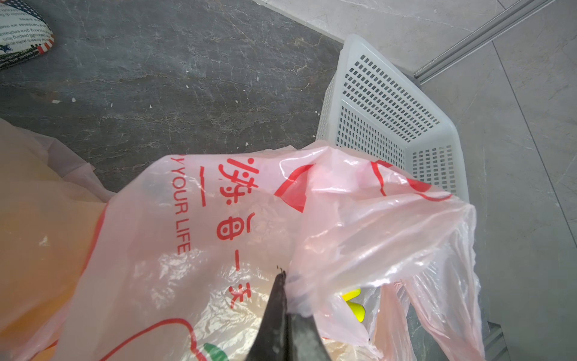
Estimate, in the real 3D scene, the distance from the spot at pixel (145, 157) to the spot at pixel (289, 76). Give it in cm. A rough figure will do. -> 28 centimeters
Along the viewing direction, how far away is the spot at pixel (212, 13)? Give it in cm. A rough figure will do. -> 35 centimeters
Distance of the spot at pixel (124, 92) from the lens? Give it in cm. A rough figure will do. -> 26 centimeters
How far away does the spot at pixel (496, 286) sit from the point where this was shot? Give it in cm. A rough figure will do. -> 56 centimeters
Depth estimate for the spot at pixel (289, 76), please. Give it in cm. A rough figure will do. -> 40 centimeters
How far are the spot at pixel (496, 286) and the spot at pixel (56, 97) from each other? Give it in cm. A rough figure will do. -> 98 centimeters
